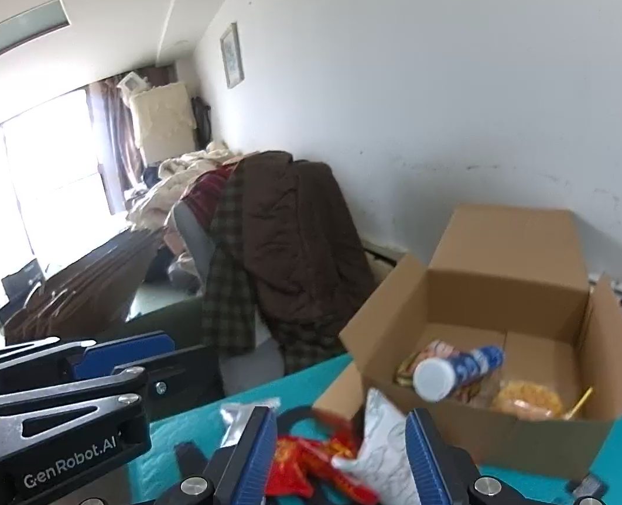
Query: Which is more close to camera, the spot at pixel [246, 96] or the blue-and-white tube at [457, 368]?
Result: blue-and-white tube at [457, 368]
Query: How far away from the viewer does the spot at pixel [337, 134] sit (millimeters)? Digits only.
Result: 1178
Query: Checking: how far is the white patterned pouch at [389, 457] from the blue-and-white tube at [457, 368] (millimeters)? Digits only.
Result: 89
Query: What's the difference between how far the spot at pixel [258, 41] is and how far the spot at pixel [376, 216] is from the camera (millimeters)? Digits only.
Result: 415
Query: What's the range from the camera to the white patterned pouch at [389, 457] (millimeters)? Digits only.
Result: 231
